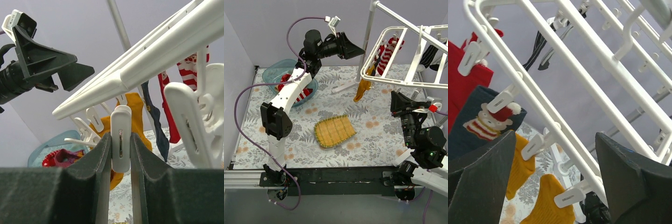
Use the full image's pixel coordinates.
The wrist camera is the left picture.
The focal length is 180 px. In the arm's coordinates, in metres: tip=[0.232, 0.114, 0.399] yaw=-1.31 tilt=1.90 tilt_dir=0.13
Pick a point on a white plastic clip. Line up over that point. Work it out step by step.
White plastic clip: at (120, 120)
Going straight down, the gripper lands at: (121, 137)
Gap right in the picture ≈ 0.008 m
Gap up in the picture ≈ -0.012 m, ignoring height (the point only appears above the landing spot because of the viewpoint)
Picture right, in the arm's axes = (cos(yaw), sin(yaw)) = (cos(-1.31), sin(-1.31)) = (0.258, -0.966)
Picture up, in the arm's axes = (-sin(yaw), cos(yaw)) = (0.966, 0.258)
Move = gap right × picture right + gap up × picture up = 0.008 × (0.258, -0.966) + (-0.012) × (0.966, 0.258) = (-0.010, -0.011) m
New position = tip + move = (0.232, 0.114) + (-0.010, -0.011) = (0.222, 0.103) m
Length of the move = √((-0.010)² + (-0.011)²) = 0.015 m
Lined up already (within 0.02 m)? 0.015 < 0.02, so yes
